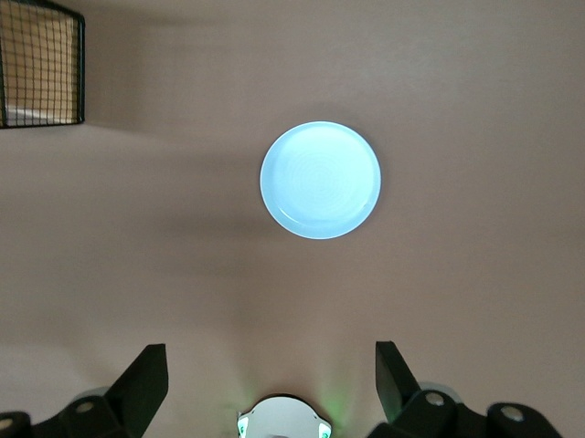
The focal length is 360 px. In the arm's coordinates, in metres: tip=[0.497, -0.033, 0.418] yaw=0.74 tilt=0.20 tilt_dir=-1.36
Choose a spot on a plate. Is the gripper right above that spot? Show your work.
Plate: at (320, 173)
Spot straight below the gripper: (311, 183)
Error right in the picture: about 0.013 m
Error up in the picture: about 0.015 m
Picture right, in the arm's axes = (cos(yaw), sin(yaw)) = (cos(0.74), sin(0.74)) = (0.738, 0.674)
Picture up, in the arm's axes = (-sin(yaw), cos(yaw)) = (-0.674, 0.738)
Move = error right * picture right + error up * picture up = 0.013 * (0.738, 0.674) + 0.015 * (-0.674, 0.738) = (-0.001, 0.020) m
Goal = tip + move = (0.497, -0.033) + (-0.001, 0.020) = (0.496, -0.013) m
Length of the move = sqrt((-0.001)^2 + 0.020^2) = 0.02002 m
Lined up (within 0.02 m)? 0.02002 >= 0.02, so no
